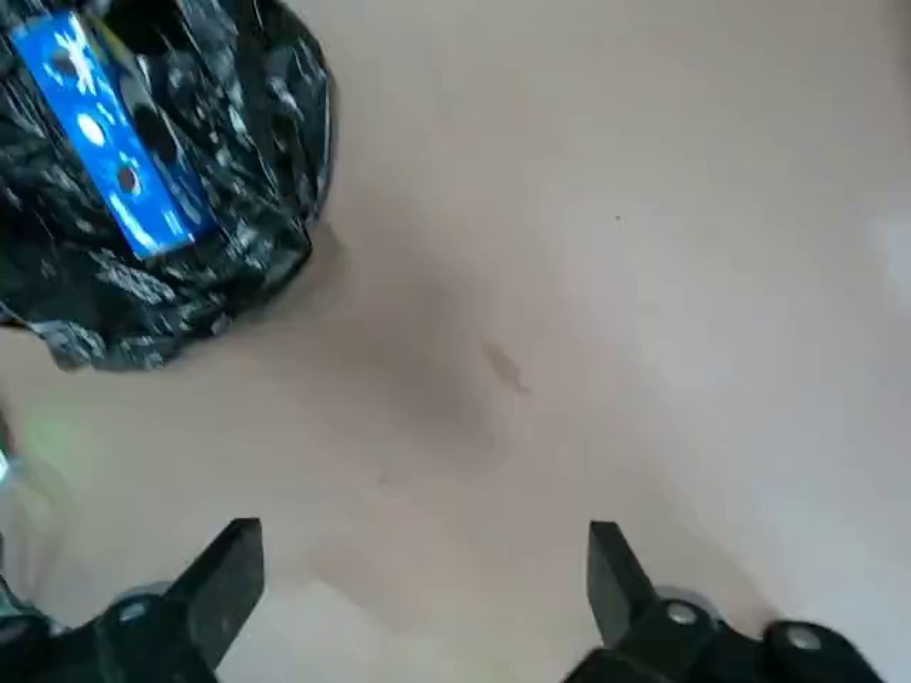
- fingertips to the black bag at (215, 242) along approach axis: 14.4 inches
- the black bag at (215, 242) sideways distance from gripper: left by 8.8 inches
- vertical end effector jog to the black bag at (215, 242) in wrist frame: up by 4.1 inches
